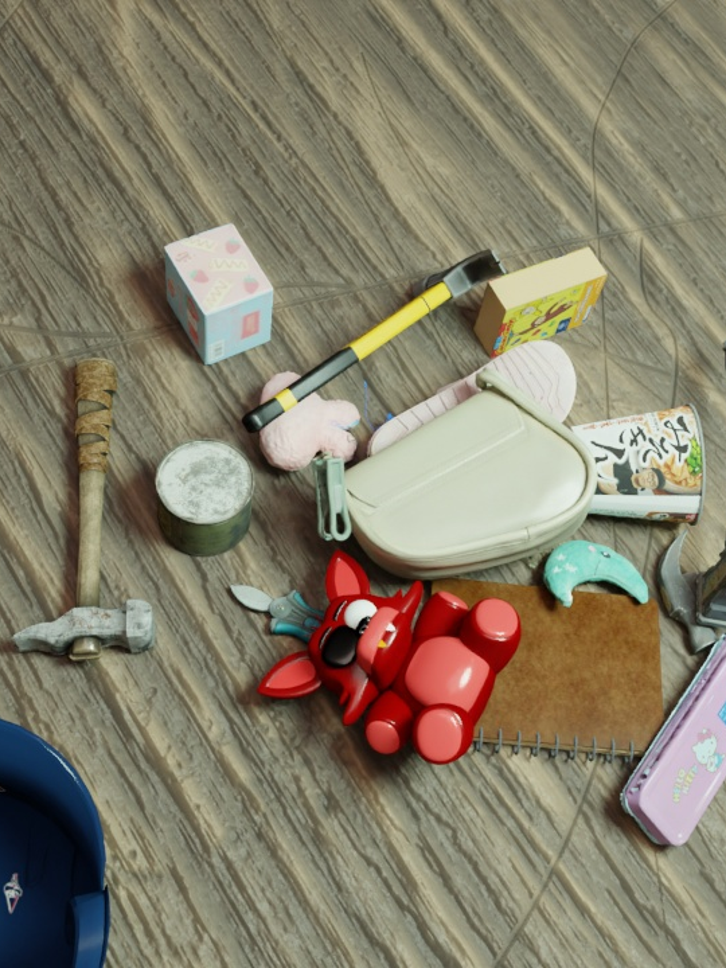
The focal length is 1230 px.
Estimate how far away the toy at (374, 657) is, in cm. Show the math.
Endpoints: (281, 659), (468, 748)
Physical size ≈ 18.3 cm
Size in the image = √((468 - 281)² + (748 - 659)²) = 207 px
Distance from the camera = focal length · physical size / size in the image = 1230 · 18.3 / 207 = 108.7 cm
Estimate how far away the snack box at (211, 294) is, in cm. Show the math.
Endpoints: (194, 234), (242, 352)
Physical size ≈ 13.1 cm
Size in the image = √((242 - 194)² + (352 - 234)²) = 127 px
Distance from the camera = focal length · physical size / size in the image = 1230 · 13.1 / 127 = 126.9 cm
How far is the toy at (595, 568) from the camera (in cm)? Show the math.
Endpoints: (543, 579), (641, 575)
Physical size ≈ 9.7 cm
Size in the image = √((641 - 543)² + (579 - 575)²) = 98 px
Distance from the camera = focal length · physical size / size in the image = 1230 · 9.7 / 98 = 121.7 cm
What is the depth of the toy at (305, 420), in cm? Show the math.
Endpoints: (256, 436), (355, 437)
Physical size ≈ 10.0 cm
Size in the image = √((355 - 256)² + (437 - 436)²) = 99 px
Distance from the camera = focal length · physical size / size in the image = 1230 · 10.0 / 99 = 124.2 cm
